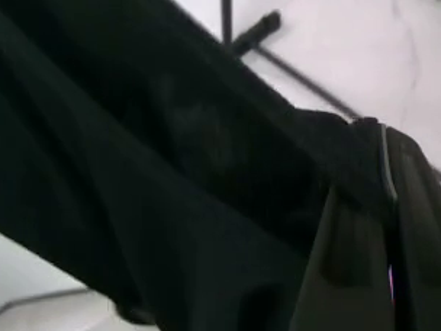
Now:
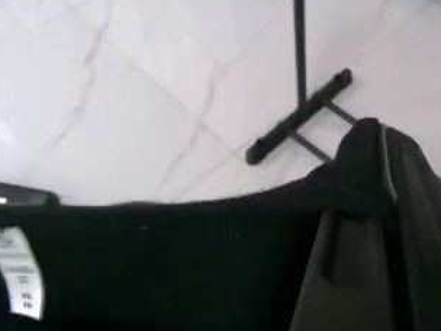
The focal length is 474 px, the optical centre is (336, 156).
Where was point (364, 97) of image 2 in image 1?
[295, 42]
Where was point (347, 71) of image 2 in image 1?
[276, 14]
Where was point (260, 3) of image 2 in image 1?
out of view
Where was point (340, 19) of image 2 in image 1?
out of view
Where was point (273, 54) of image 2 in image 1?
out of view
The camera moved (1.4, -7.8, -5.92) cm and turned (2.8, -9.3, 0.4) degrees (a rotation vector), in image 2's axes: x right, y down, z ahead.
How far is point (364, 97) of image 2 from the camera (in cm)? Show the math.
Same point in image 1: (295, 42)
Lens distortion: small
With the camera's turn undone = (295, 42) rotated by (-2.8, 9.3, -0.4) degrees = (371, 66)
Parallax in y = 66 − 97 = -31 px
Pixels from centre = 66 − 156 = -90 px
Depth = (focal length × move down − pixels from centre × move ahead) / parallax = (474 × (-7.8) − (-90) × (-5.92)) / (-31) = (-3697.2 − 532.8) / (-31) = -4230 / (-31) = 136.5 cm
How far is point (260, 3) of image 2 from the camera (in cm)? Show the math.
Same point in image 1: out of view, so can't triangulate
Depth ≈ 155.6 cm
